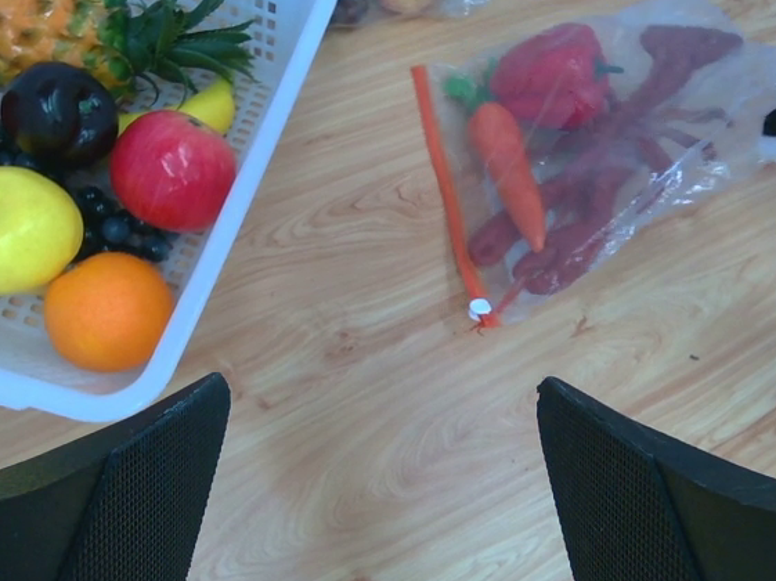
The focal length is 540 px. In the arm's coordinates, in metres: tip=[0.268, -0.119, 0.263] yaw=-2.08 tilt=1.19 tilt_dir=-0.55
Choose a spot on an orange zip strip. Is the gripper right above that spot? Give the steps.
Orange zip strip: pixel (469, 274)
Where the gripper would land: (340, 459)
Offset right in the image ≈ 0.095 m
Offset up in the image ≈ 0.140 m
Image right, in the arm's axes = (cos(yaw), sin(yaw)) = (cos(-2.08), sin(-2.08)) = (-0.487, -0.873)
Image up, in the arm's axes = (-sin(yaw), cos(yaw)) = (0.873, -0.487)
Move = offset right × image right + offset up × image up = 0.095 × (-0.487, -0.873) + 0.140 × (0.873, -0.487) = (0.076, -0.151) m
New position = tip + move = (0.268, -0.119) + (0.076, -0.151) = (0.344, -0.270) m
Length of the move = √(0.076² + (-0.151)²) = 0.169 m
Lined up (within 0.02 m)? 0.169 ≥ 0.02, so no
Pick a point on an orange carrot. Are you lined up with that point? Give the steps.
Orange carrot: pixel (494, 133)
Where the gripper would land: (340, 459)
Offset right in the image ≈ 0.114 m
Offset up in the image ≈ 0.256 m
Image right, in the arm's axes = (cos(yaw), sin(yaw)) = (cos(-2.08), sin(-2.08)) = (-0.487, -0.873)
Image up, in the arm's axes = (-sin(yaw), cos(yaw)) = (0.873, -0.487)
Move = offset right × image right + offset up × image up = 0.114 × (-0.487, -0.873) + 0.256 × (0.873, -0.487) = (0.168, -0.224) m
New position = tip + move = (0.268, -0.119) + (0.168, -0.224) = (0.436, -0.343) m
Length of the move = √(0.168² + (-0.224)²) = 0.280 m
Lined up (within 0.02 m)? 0.280 ≥ 0.02, so no
